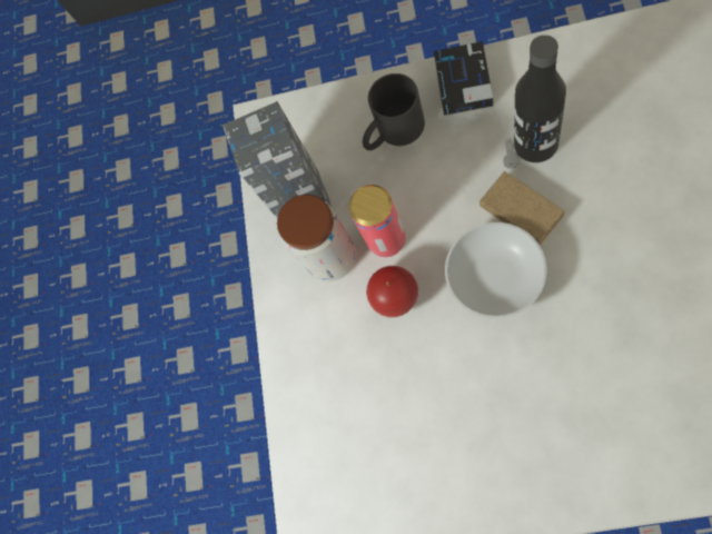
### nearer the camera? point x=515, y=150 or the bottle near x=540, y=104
bottle near x=540, y=104

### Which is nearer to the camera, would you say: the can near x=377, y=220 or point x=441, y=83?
can near x=377, y=220

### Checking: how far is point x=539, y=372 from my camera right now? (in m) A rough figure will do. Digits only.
0.92

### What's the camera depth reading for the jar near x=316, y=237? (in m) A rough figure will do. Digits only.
0.87

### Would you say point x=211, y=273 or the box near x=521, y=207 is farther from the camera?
point x=211, y=273

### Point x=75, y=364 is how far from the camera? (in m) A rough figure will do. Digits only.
2.07

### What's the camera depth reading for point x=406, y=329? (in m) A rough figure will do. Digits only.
0.97

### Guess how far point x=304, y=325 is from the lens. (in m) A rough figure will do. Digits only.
1.00

